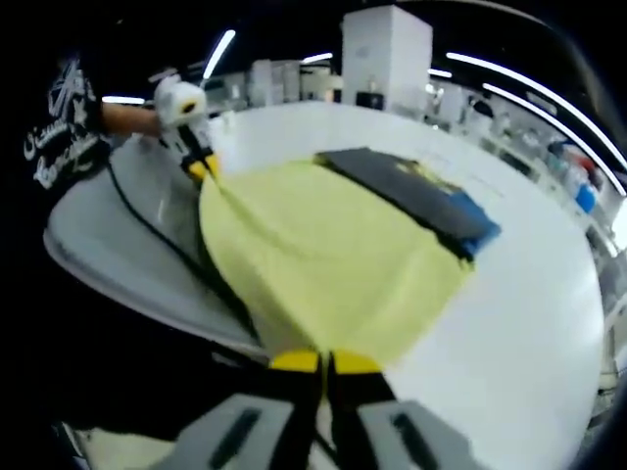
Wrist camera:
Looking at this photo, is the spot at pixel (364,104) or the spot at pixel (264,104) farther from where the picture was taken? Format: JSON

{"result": "spot at pixel (264,104)"}

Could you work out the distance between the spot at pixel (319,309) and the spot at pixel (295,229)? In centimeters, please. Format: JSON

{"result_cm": 9.9}

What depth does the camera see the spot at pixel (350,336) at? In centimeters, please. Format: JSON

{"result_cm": 12.8}

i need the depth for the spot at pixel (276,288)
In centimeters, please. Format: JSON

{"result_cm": 14.3}

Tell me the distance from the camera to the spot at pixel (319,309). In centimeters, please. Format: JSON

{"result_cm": 14.2}

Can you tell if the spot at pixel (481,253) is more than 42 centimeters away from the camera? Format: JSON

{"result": false}

